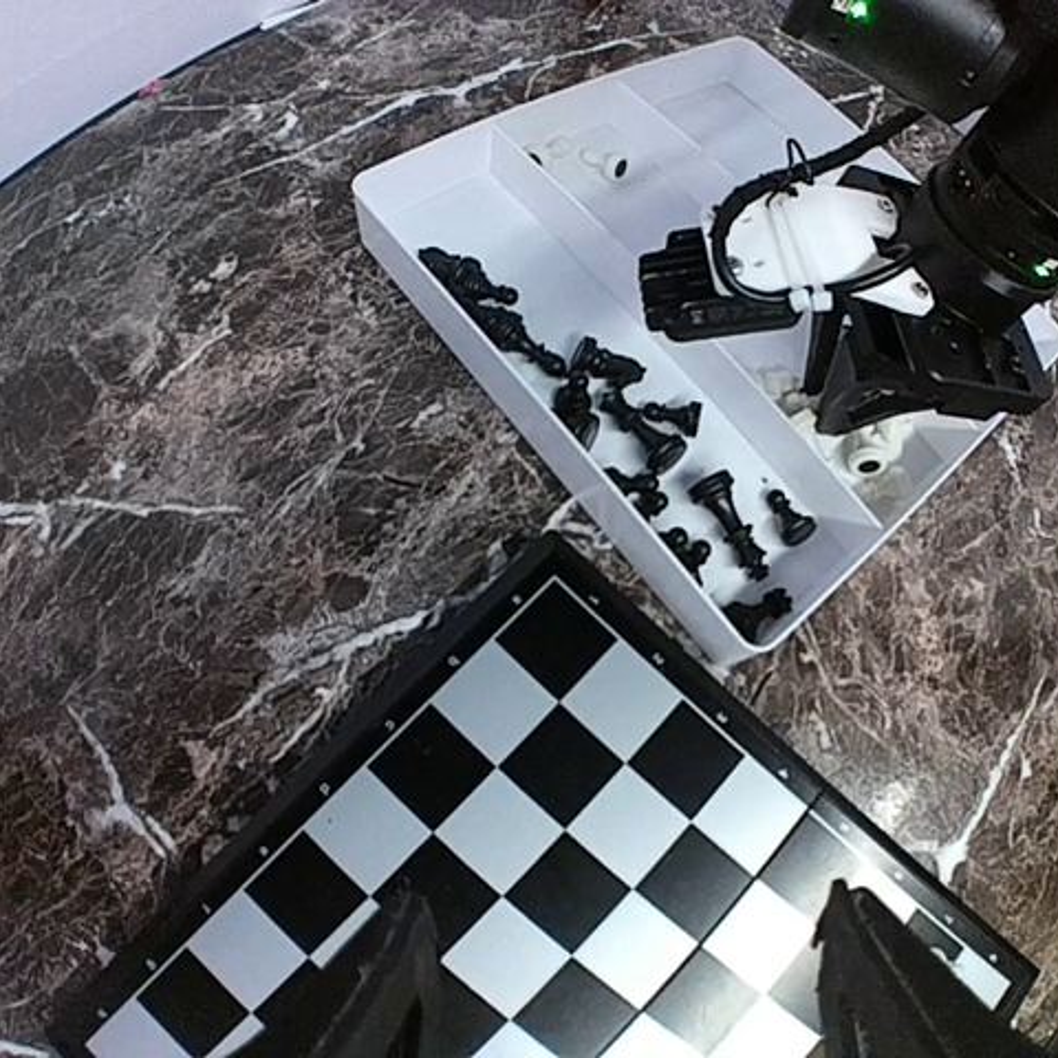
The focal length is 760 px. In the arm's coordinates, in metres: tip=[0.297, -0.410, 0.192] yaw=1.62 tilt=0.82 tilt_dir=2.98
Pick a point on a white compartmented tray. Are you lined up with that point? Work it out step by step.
White compartmented tray: at (702, 120)
Spot straight below the gripper: (529, 866)
Offset right in the image ≈ 0.088 m
Offset up in the image ≈ 0.385 m
Image right, in the arm's axes = (cos(yaw), sin(yaw)) = (cos(1.62), sin(1.62)) = (-0.049, 0.999)
Image up, in the arm's axes = (-sin(yaw), cos(yaw)) = (-0.999, -0.049)
Move = offset right * image right + offset up * image up = 0.088 * (-0.049, 0.999) + 0.385 * (-0.999, -0.049) = (-0.389, 0.069) m
Target = tip + move = (0.297, -0.410) + (-0.389, 0.069) = (-0.092, -0.341) m
Length of the move = sqrt((-0.389)^2 + 0.069^2) = 0.395 m
Lined up (within 0.02 m)? 0.395 >= 0.02, so no
